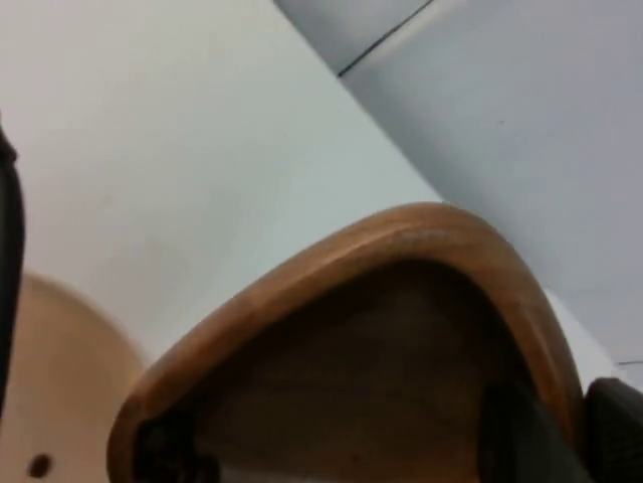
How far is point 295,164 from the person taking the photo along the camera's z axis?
478 mm

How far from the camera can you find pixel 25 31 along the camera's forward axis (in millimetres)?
387

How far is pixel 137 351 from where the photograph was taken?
0.38 m

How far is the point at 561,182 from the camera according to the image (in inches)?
20.52

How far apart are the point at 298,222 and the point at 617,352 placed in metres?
0.38

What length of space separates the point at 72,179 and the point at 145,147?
0.177 ft

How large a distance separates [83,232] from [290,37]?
0.24 meters

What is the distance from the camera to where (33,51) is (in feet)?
1.27

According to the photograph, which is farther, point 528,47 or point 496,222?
point 496,222

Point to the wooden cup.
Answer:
(391, 341)

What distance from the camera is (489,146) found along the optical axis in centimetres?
53.4

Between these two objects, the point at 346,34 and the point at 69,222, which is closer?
the point at 69,222

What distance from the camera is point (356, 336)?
120 millimetres

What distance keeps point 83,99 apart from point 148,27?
0.08 meters

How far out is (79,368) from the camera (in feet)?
1.17

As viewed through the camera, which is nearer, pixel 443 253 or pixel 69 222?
pixel 443 253

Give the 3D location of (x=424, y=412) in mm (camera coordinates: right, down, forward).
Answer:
(21, 31, 126)

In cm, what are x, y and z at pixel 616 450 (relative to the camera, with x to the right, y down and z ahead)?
(5.2, 3.4, 10.9)
